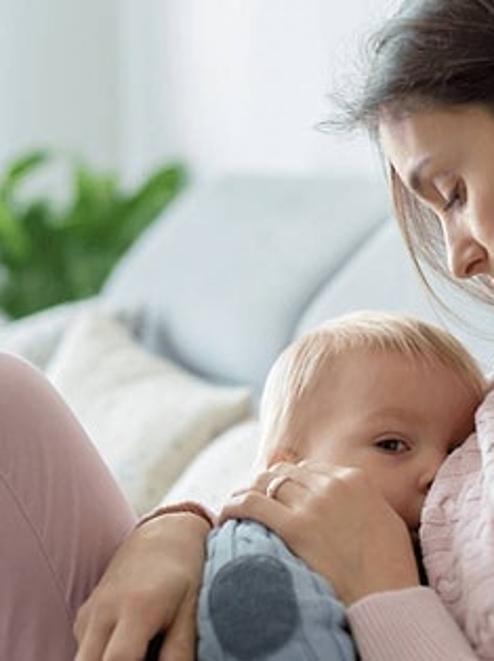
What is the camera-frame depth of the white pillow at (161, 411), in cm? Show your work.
Edges: (68, 326), (196, 457)
Real span across the line of sight ≈ 24.6 cm
Span in the image = √((196 − 68)² + (457 − 326)²) = 183 px
Focal length ≈ 1860 px
Distance = focal length × real span ÷ span in the image = 1860 × 24.6 ÷ 183 = 250.0 cm
